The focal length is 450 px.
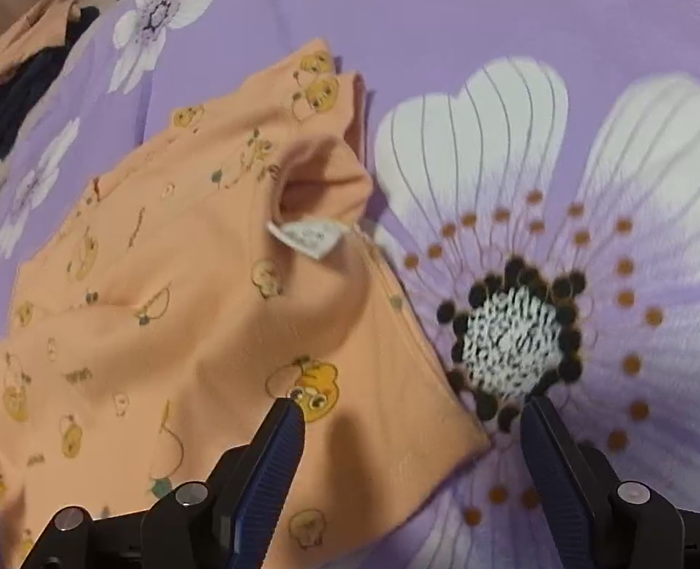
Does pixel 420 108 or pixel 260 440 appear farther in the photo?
pixel 420 108

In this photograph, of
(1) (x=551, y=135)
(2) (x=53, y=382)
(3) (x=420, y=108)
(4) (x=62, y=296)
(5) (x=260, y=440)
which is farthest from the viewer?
(4) (x=62, y=296)

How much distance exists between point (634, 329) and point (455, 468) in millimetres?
66

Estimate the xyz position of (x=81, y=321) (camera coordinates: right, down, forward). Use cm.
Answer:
(-13.9, 1.8, 20.2)

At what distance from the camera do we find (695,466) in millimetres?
85

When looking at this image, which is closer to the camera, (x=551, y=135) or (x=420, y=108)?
(x=551, y=135)

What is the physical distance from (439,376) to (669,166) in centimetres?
10.9

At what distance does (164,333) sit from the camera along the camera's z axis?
17.7cm

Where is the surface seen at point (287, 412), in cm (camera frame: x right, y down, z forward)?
(-1.6, 3.2, 10.9)

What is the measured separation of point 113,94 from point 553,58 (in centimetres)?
57.0

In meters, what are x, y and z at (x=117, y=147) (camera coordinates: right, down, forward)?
(-0.239, -0.137, 0.398)

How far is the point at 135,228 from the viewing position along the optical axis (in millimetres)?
264

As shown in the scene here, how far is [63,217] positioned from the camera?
406 millimetres

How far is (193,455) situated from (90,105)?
2.054 ft

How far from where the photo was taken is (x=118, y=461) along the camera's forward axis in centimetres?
18.4

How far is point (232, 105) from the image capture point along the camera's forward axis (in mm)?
258

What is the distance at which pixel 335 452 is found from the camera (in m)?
0.137

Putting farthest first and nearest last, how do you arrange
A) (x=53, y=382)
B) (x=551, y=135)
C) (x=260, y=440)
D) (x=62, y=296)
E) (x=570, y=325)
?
1. (x=62, y=296)
2. (x=53, y=382)
3. (x=551, y=135)
4. (x=570, y=325)
5. (x=260, y=440)

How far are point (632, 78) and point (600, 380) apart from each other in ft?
0.429

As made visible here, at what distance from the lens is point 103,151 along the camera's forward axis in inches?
16.54

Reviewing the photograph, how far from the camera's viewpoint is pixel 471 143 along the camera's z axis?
17.3cm

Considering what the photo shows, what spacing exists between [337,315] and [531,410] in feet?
0.246

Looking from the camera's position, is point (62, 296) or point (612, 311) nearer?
point (612, 311)
